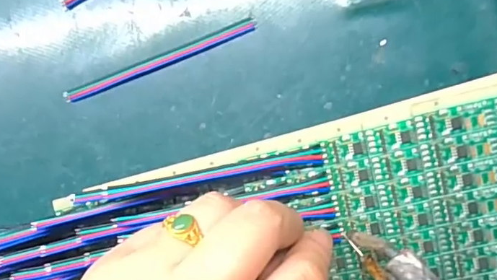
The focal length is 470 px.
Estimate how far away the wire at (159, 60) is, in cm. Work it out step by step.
Edge pixels: (66, 99), (256, 23)
True span ≈ 9.9 cm
Span in the image = √((256 − 66)² + (99 − 23)²) = 205 px
Distance = focal length × true span ÷ span in the image = 470 × 9.9 ÷ 205 = 22.7 cm
